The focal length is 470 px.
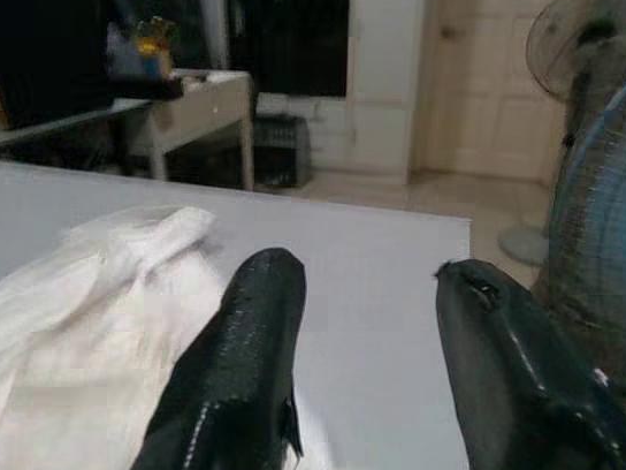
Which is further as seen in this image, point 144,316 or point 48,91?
point 48,91

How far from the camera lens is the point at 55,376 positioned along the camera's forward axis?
23.5 cm

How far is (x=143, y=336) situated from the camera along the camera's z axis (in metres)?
0.281

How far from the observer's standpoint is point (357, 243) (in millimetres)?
439

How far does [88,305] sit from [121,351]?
71 millimetres

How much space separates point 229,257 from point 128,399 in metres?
0.201

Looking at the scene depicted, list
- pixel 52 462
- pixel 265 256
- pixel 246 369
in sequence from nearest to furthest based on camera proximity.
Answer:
pixel 246 369, pixel 265 256, pixel 52 462

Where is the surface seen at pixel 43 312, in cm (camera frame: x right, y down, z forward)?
(-17.2, 5.0, 30.3)

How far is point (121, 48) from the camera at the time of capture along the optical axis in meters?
1.112

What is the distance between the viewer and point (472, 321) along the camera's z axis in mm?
77

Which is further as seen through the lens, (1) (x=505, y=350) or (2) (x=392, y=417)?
(2) (x=392, y=417)

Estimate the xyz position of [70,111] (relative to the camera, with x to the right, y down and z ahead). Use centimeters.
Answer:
(-45.2, -23.1, 89.1)

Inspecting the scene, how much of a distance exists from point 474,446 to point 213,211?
0.453 metres

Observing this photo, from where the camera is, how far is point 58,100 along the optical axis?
866mm

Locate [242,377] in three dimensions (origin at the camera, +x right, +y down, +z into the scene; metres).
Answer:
(-0.009, 0.019, 0.061)

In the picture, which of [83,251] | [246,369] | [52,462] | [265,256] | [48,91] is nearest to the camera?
[246,369]

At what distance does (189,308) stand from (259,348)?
0.878 ft

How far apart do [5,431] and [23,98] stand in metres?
0.763

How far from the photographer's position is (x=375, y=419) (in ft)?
0.815

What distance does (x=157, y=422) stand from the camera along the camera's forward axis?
0.199 ft

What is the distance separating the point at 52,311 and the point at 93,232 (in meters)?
0.122

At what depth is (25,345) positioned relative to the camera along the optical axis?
276mm

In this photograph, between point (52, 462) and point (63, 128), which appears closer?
point (52, 462)
